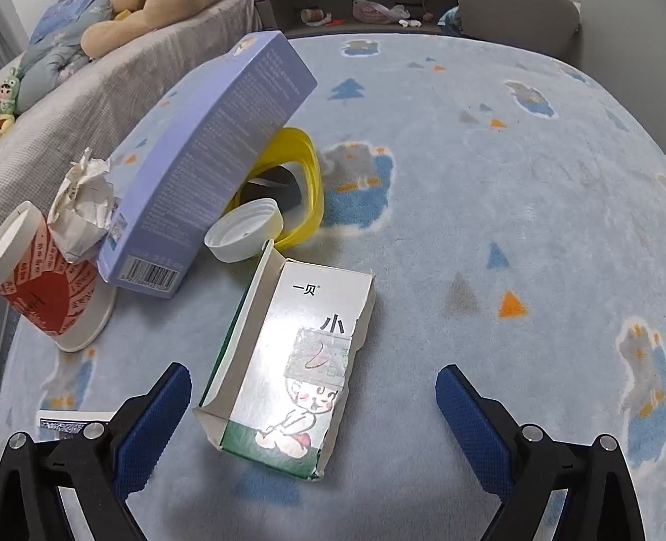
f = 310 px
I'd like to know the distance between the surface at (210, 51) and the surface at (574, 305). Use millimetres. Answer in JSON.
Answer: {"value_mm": 1135}
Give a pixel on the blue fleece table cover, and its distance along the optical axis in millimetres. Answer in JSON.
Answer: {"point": [490, 194], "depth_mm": 173}
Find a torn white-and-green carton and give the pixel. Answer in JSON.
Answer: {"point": [298, 361]}
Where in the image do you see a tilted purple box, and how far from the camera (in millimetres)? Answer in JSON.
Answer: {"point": [208, 164], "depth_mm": 134}
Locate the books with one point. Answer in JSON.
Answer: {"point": null}
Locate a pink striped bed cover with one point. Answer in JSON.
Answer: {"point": null}
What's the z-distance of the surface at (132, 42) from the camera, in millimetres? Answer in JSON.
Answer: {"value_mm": 646}
